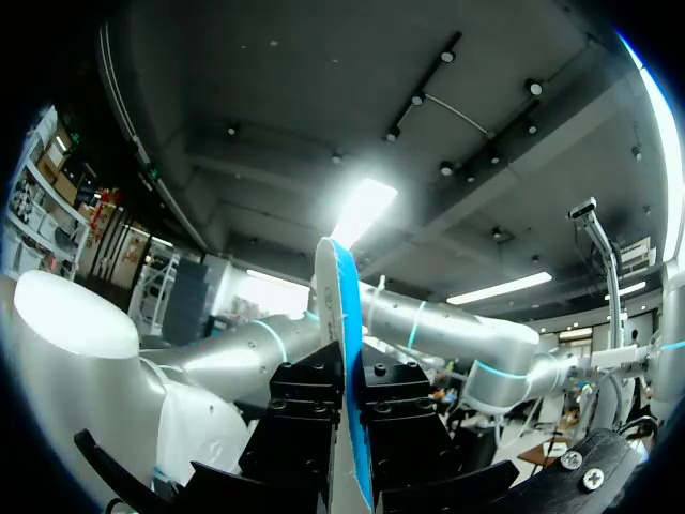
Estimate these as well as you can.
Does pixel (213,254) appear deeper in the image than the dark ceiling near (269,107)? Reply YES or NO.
YES
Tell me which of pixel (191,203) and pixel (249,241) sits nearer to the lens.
Pixel (191,203), it seems.
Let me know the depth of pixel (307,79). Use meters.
The depth is 1.32 m.
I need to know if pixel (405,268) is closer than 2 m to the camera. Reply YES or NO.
NO
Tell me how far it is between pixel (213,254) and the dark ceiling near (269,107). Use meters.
Just about 3.47 m.
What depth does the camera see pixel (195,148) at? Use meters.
2.06 m from the camera.
